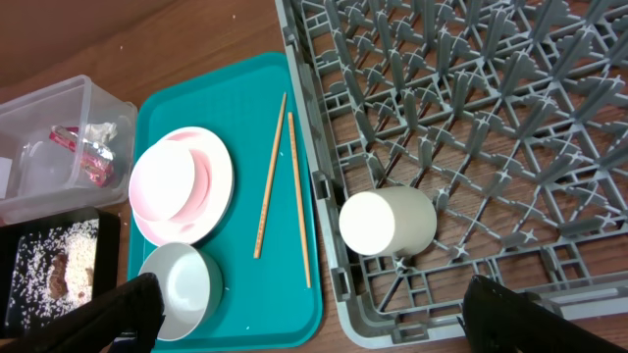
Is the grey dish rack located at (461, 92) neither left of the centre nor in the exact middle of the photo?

yes

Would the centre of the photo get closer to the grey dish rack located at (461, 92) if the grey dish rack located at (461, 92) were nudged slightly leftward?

yes

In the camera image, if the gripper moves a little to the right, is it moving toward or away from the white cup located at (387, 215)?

toward

